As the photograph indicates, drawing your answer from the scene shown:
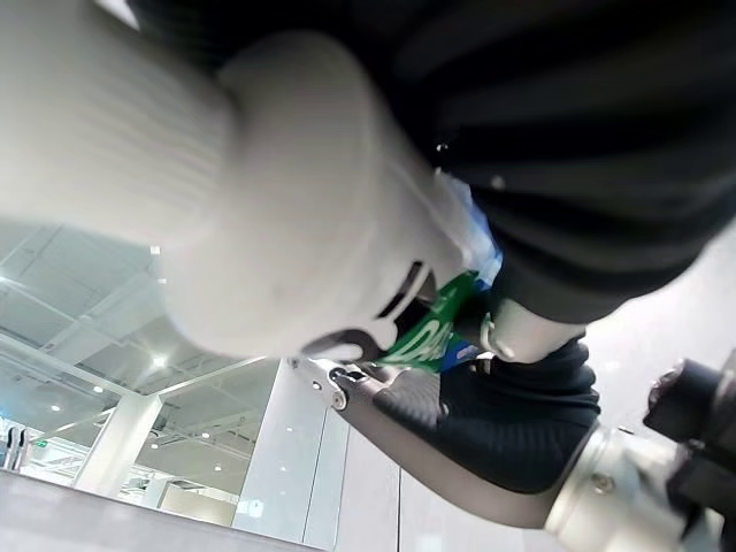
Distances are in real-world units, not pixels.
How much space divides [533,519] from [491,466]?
0.089 feet

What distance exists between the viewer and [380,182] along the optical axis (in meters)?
0.075

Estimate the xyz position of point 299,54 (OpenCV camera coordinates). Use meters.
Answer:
(-0.014, -0.045, 0.067)

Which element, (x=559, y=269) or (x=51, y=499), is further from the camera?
(x=51, y=499)

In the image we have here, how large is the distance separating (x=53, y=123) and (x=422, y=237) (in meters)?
0.074

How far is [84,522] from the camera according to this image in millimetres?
352

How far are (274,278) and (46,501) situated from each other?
1.406ft

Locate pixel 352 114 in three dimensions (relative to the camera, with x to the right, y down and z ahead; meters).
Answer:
(-0.004, -0.035, 0.068)

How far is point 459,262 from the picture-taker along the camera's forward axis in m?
0.120

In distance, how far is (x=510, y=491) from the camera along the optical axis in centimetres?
16.7

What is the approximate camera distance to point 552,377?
18.5 centimetres

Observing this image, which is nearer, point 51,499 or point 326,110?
point 326,110

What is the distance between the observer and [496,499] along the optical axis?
170 mm

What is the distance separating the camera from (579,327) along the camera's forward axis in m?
0.100

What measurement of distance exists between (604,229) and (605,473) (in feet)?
0.454

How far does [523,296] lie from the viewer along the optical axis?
0.107 metres

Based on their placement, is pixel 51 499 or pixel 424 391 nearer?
pixel 424 391
